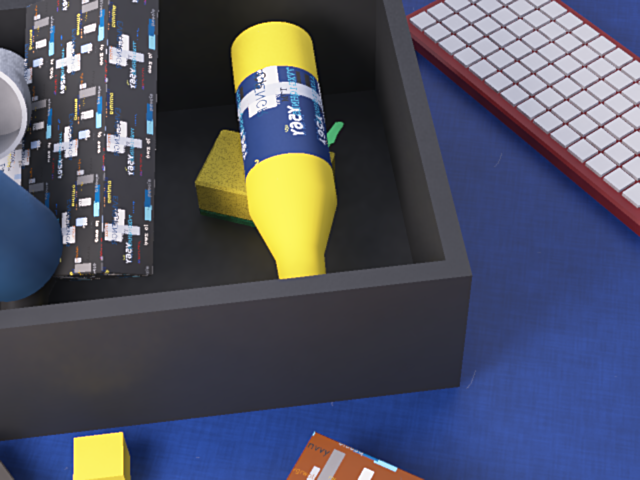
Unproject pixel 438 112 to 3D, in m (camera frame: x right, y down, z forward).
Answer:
(0.095, -0.102, 0.949)

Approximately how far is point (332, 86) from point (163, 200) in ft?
0.559

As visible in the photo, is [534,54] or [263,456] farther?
[534,54]

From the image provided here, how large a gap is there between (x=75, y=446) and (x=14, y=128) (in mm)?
251

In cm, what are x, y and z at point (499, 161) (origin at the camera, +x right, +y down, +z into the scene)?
(13.8, -6.0, 91.3)

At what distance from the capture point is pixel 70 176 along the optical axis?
752 mm

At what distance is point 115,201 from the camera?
73.2 cm

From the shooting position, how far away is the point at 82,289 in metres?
0.842

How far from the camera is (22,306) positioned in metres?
0.777

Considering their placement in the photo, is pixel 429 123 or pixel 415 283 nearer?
pixel 415 283

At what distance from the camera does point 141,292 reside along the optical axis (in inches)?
33.01

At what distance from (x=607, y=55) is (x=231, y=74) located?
30.4 cm

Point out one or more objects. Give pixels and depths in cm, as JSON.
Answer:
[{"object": "box", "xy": [94, 131], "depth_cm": 73.7}]

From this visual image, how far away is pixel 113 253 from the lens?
72.8 centimetres

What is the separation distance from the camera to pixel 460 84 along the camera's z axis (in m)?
0.962

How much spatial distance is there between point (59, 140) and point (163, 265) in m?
0.134

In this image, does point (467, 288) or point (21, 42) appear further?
point (21, 42)

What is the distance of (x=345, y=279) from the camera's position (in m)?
0.693
